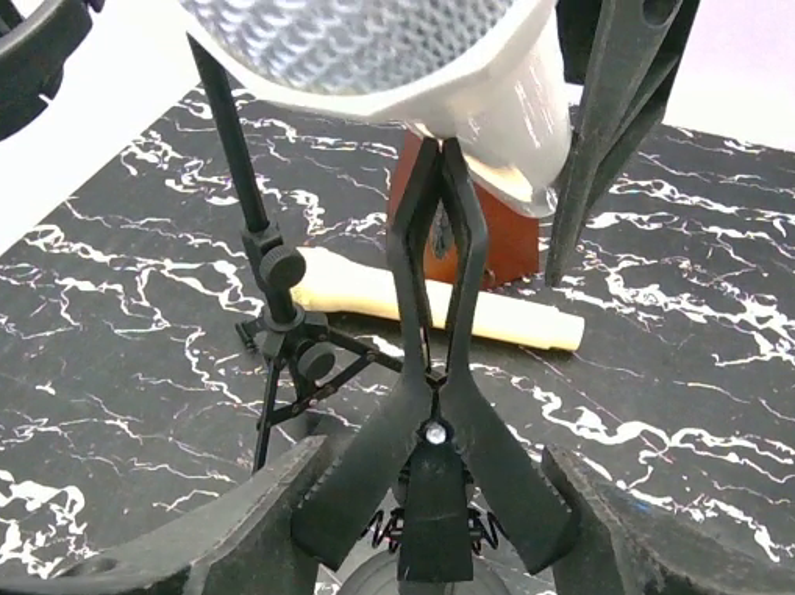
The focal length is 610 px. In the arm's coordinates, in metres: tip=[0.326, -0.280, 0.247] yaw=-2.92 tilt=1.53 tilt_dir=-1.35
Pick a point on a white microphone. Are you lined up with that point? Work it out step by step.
White microphone: at (470, 71)
Going straight down, the gripper lands at: (435, 454)
Offset right in the image ≈ 0.003 m
Offset up in the image ≈ 0.001 m
Image right, in the arm's axes = (cos(yaw), sin(yaw)) = (cos(-2.92), sin(-2.92)) = (-0.976, -0.220)
Image up, in the arm's axes = (-sin(yaw), cos(yaw)) = (0.220, -0.976)
Move = offset right × image right + offset up × image up = 0.003 × (-0.976, -0.220) + 0.001 × (0.220, -0.976) = (-0.003, -0.002) m
Target = tip + move = (0.326, -0.280) + (-0.003, -0.002) = (0.323, -0.282) m
Distance to move = √((-0.003)² + (-0.002)²) = 0.004 m
Lined up (within 0.02 m)? 0.004 < 0.02, so yes
